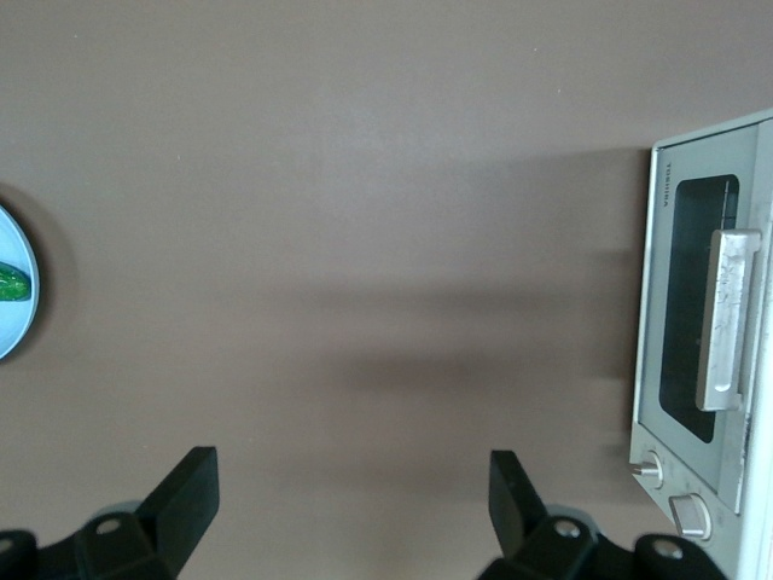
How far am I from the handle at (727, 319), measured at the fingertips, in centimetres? 30.7 cm.
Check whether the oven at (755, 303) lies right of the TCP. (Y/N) Y.
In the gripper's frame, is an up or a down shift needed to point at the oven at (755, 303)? Up.
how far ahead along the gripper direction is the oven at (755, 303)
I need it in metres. 0.173 m.
